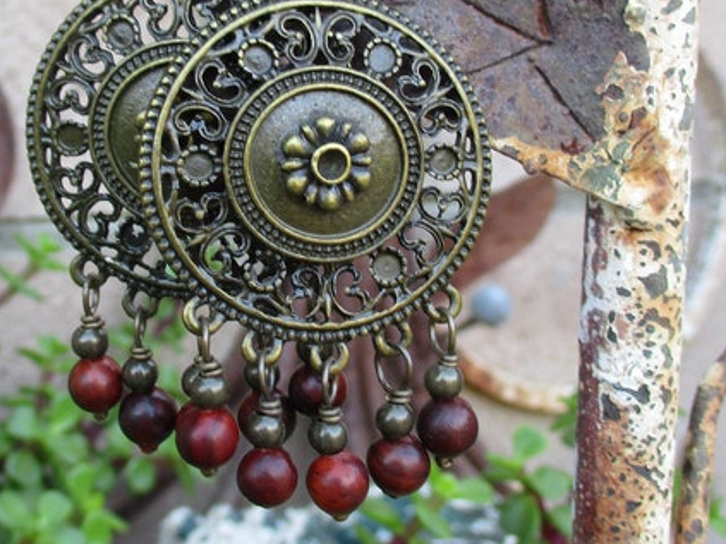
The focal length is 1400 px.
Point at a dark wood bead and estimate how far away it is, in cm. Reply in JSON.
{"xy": [337, 483], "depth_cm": 14.2}
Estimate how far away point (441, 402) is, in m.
0.15
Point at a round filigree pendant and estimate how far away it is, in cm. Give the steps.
Pixel: (314, 165)
Opposite edges: (194, 42), (435, 289)
Span in the image = √((435 - 194)² + (289 - 42)²) = 345 px
Physical span ≈ 3.5 cm
Depth = focal length · physical span / span in the image = 1400 · 3.5 / 345 = 14.2 cm
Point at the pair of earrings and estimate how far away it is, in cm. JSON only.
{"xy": [261, 186], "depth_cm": 14.0}
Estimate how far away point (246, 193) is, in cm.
14.0
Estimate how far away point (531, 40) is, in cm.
14.6
